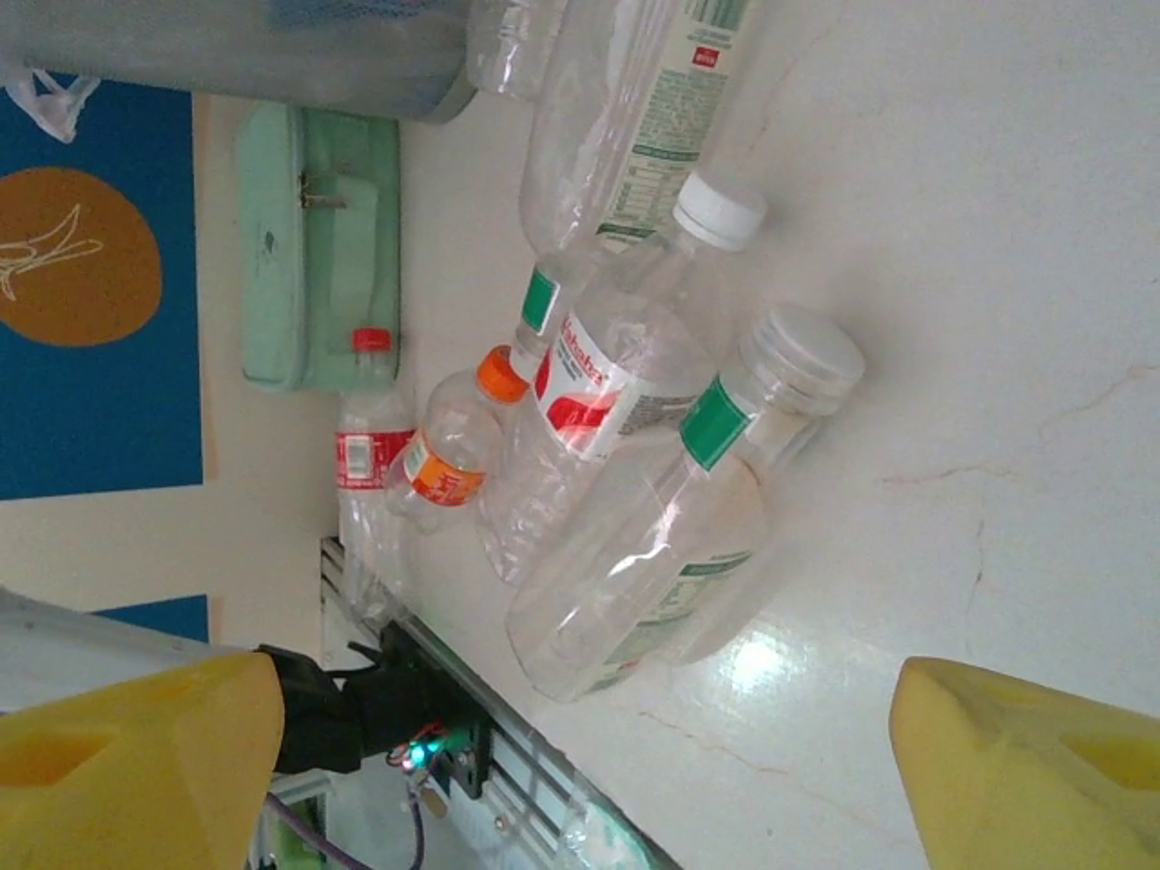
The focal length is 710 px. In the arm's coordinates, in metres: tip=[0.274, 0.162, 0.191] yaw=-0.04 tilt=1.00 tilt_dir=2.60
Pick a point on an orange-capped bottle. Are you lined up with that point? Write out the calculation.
Orange-capped bottle: pixel (437, 475)
Spot straight below the gripper: (1100, 536)
Error right in the picture: about -0.335 m
Error up in the picture: about -0.010 m (as if seen from straight overhead; perspective puts the point's pixel above the landing spot)
Picture right, in the arm's axes = (cos(yaw), sin(yaw)) = (cos(-0.04), sin(-0.04)) = (0.999, -0.040)
Picture up, in the arm's axes = (-sin(yaw), cos(yaw)) = (0.040, 0.999)
Move = error right * picture right + error up * picture up = -0.335 * (0.999, -0.040) + (-0.010) * (0.040, 0.999) = (-0.335, 0.003) m
Target = tip + move = (0.274, 0.162) + (-0.335, 0.003) = (-0.061, 0.165) m
Length of the move = sqrt((-0.335)^2 + 0.003^2) = 0.335 m
Lined up (within 0.02 m)? 0.335 >= 0.02, so no
